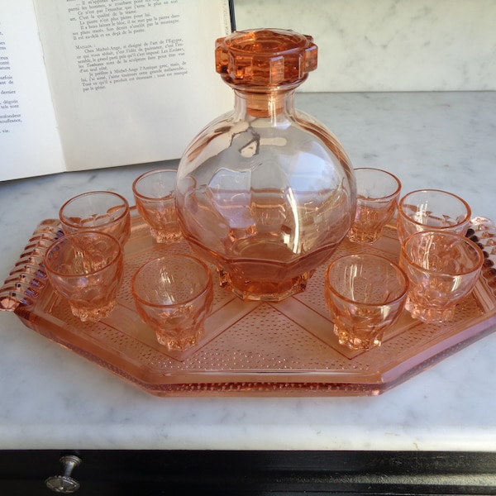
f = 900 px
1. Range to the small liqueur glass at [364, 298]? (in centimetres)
62.1 centimetres
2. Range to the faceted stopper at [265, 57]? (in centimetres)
55.4 centimetres
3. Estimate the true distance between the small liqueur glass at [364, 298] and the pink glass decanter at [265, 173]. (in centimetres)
11.1 centimetres
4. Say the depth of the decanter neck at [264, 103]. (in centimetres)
59.9 centimetres
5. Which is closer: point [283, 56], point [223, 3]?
point [283, 56]
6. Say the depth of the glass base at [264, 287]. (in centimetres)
62.3 centimetres
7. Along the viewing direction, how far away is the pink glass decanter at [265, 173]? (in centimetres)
63.0 centimetres
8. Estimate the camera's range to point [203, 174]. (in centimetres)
63.3 centimetres
